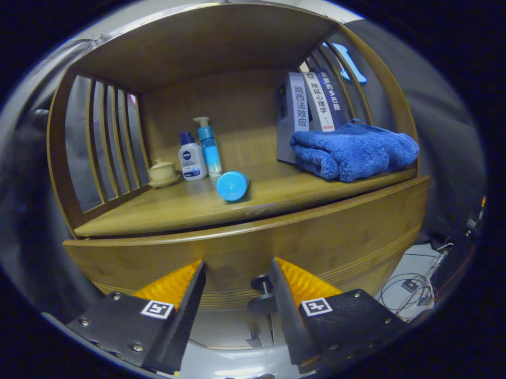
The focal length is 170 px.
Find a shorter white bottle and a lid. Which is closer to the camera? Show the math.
Shorter white bottle: pixel (191, 156), depth ~ 39.4 cm
Lid: pixel (233, 182), depth ~ 16.4 cm
Compare the depths: 16.4 < 39.4
Closer: lid
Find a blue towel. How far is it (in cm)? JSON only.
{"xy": [348, 154], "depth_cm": 14.8}
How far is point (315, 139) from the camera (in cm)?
20.5
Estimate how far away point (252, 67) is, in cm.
39.4
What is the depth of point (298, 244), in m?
0.136
